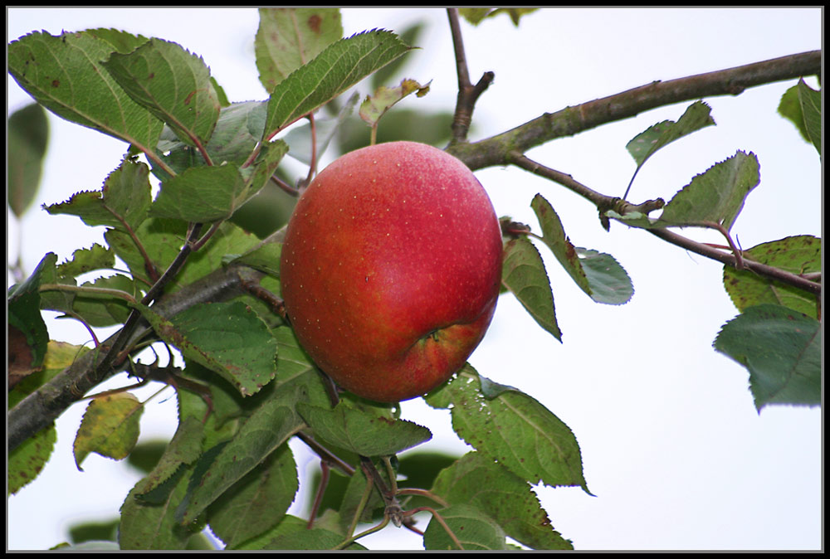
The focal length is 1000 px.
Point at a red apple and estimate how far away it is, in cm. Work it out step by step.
Position in the image: (393, 269)
Opposite edges: (378, 401), (407, 142)
Apparent span = sqrt((407 - 378)^2 + (401 - 142)^2) = 261 px
Real span: about 7.3 cm
Depth = focal length * real span / apparent span = 1000 * 7.3 / 261 = 28.0 cm
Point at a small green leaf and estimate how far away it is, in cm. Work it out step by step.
Position in the image: (513, 430)
Opposite edges: (443, 387), (589, 492)
Apparent span = sqrt((589 - 443)^2 + (492 - 387)^2) = 180 px
Real span: about 5.7 cm
Depth = focal length * real span / apparent span = 1000 * 5.7 / 180 = 31.7 cm
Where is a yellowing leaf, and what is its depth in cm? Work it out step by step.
Position in the image: (109, 427)
Opposite edges: (75, 464), (136, 398)
Apparent span = sqrt((136 - 75)^2 + (464 - 398)^2) = 90 px
Real span: about 3.1 cm
Depth = focal length * real span / apparent span = 1000 * 3.1 / 90 = 34.4 cm
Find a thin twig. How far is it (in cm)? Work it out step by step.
Position in the image: (465, 82)
Opposite edges: (455, 7), (465, 140)
Apparent span = sqrt((465 - 455)^2 + (140 - 7)^2) = 133 px
Real span: about 4.5 cm
Depth = focal length * real span / apparent span = 1000 * 4.5 / 133 = 33.8 cm
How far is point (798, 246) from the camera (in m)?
0.301
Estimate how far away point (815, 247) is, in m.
0.300
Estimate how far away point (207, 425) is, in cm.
32.2
